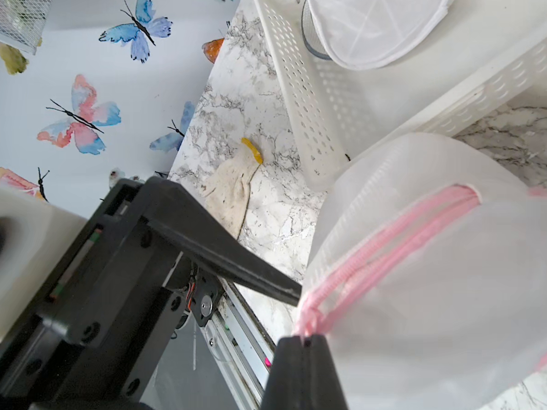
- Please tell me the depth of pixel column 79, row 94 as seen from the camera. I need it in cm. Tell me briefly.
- Somewhere near 63.3 centimeters.
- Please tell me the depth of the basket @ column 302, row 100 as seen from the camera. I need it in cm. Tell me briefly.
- Somewhere near 36.8 centimeters.
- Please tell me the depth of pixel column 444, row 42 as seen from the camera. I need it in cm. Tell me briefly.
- Somewhere near 29.4 centimeters.
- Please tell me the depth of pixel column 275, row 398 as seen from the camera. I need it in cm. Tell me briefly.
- Somewhere near 7.2 centimeters.
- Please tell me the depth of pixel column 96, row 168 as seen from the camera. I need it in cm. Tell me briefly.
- Somewhere near 71.3 centimeters.
